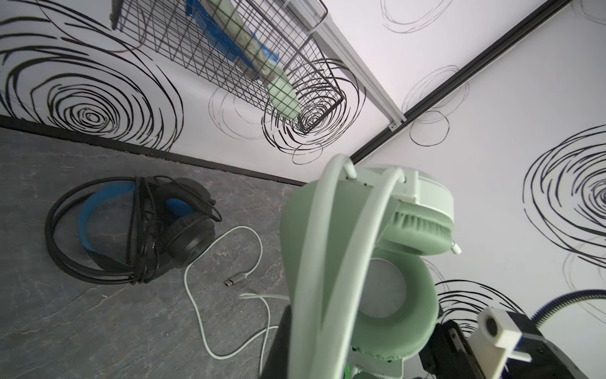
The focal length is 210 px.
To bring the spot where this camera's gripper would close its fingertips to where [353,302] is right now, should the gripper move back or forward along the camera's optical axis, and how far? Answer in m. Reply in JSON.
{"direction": "back", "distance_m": 0.032}

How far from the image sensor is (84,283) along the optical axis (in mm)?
305

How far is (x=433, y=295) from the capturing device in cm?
17.1

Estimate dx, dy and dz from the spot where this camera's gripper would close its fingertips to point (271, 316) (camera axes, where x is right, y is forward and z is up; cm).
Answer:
(-6.6, 39.2, -21.6)

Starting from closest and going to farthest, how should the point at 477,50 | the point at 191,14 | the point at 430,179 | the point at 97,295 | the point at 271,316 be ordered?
the point at 430,179, the point at 191,14, the point at 97,295, the point at 271,316, the point at 477,50

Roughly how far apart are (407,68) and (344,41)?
0.852ft

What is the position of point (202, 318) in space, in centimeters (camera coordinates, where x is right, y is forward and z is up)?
(-18.1, 38.8, -21.6)

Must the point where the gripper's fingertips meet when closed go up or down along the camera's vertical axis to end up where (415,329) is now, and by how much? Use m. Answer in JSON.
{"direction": "down", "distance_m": 0.045}

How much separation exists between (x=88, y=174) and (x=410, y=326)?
520 mm

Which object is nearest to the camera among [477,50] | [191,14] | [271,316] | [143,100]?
[191,14]

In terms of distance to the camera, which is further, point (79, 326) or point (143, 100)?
point (143, 100)

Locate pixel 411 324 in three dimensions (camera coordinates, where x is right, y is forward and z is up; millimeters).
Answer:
(84, 160, -93)

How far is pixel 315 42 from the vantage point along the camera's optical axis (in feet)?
1.453

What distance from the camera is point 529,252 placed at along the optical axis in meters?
0.550

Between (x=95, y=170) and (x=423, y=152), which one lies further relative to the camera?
(x=423, y=152)

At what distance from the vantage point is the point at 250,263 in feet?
1.697

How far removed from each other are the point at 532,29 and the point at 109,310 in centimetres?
112.5

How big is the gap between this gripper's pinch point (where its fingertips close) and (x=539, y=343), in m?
0.325

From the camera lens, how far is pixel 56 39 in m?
0.312

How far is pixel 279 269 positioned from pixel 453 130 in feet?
2.240

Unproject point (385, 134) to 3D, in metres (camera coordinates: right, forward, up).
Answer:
(0.322, 0.803, 0.209)

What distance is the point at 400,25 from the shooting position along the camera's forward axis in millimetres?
470

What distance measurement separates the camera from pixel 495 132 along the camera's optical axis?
0.619 metres

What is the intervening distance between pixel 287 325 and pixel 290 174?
0.770m

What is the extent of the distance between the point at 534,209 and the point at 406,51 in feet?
1.669

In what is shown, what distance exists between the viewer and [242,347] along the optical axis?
411mm

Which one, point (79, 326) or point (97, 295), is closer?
point (79, 326)
